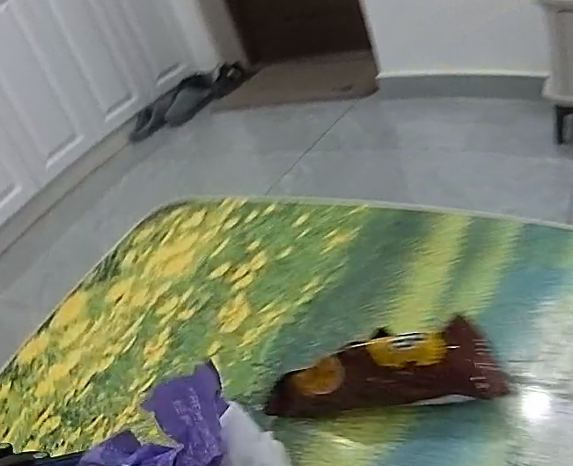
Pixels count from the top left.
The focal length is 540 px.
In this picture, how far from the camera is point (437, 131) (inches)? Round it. 61 in
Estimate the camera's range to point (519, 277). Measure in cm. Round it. 28 cm
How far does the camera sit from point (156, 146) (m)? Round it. 2.24 m
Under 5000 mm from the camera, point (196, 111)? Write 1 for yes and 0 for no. 1
